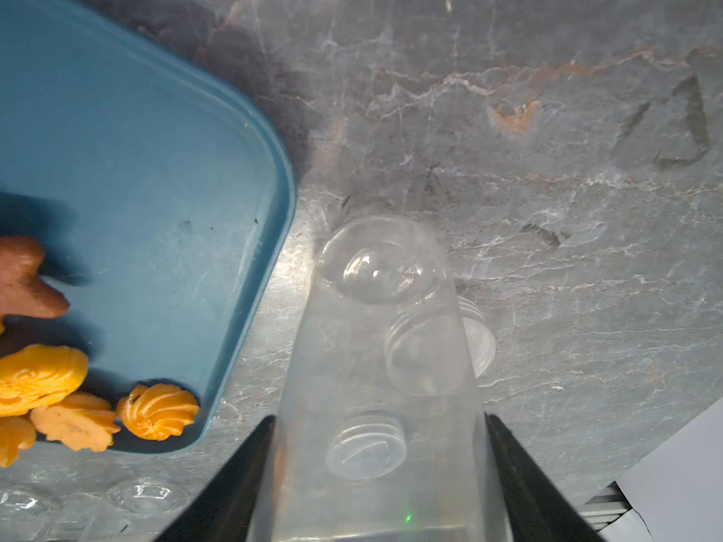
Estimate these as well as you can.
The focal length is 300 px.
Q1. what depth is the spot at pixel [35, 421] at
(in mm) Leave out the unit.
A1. 171

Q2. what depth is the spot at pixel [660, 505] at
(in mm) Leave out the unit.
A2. 387

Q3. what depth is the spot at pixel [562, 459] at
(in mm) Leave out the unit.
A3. 310

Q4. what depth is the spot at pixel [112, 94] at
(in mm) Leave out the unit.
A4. 104

